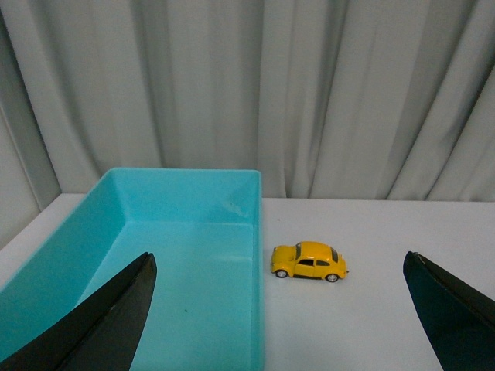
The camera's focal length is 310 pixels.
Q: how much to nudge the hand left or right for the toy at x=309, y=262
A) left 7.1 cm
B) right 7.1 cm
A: B) right 7.1 cm
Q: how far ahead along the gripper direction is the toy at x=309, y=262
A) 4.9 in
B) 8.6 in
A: B) 8.6 in
